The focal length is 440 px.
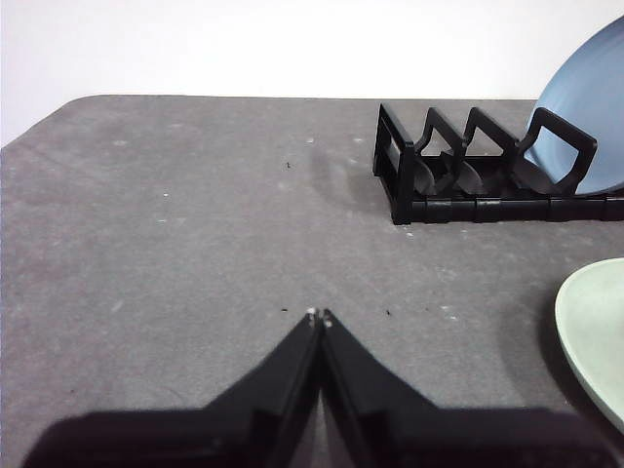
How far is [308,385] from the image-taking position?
10.3cm

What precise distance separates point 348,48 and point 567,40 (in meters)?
0.361

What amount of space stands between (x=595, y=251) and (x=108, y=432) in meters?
0.420

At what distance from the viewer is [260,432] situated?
0.193ft

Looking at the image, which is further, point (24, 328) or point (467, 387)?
point (24, 328)

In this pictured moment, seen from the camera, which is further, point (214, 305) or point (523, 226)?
point (523, 226)

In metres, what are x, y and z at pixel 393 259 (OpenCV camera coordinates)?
(0.060, 0.020, 0.361)

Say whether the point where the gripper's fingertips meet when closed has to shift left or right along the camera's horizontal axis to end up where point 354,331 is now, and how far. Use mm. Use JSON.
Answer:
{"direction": "right", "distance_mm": 23}

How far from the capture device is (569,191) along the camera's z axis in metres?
0.415

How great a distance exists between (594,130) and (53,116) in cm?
68.2

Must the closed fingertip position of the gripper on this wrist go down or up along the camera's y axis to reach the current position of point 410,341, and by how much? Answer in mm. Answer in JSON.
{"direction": "down", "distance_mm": 42}

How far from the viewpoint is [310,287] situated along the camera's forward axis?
0.328 metres

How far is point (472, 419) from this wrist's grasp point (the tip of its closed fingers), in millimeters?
80

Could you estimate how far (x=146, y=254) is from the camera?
1.166ft

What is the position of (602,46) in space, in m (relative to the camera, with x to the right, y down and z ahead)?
(0.299, -0.200, 0.469)

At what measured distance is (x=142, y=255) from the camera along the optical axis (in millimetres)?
354

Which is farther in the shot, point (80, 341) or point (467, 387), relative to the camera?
point (80, 341)

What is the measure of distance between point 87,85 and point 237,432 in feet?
2.648

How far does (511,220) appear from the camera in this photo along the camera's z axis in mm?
421

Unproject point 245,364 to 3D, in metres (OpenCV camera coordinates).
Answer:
(-0.045, 0.078, 0.266)

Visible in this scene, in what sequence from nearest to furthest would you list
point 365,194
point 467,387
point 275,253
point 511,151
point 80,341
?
point 467,387 < point 80,341 < point 275,253 < point 511,151 < point 365,194

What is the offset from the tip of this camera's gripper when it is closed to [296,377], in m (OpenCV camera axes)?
(-0.004, 0.002, -0.044)

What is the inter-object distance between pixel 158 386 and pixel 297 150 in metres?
0.361

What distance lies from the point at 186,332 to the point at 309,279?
97 millimetres

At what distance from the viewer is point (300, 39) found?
70.9 centimetres

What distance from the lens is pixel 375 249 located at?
37.4 cm

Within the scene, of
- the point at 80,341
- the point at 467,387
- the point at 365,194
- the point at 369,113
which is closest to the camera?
the point at 467,387
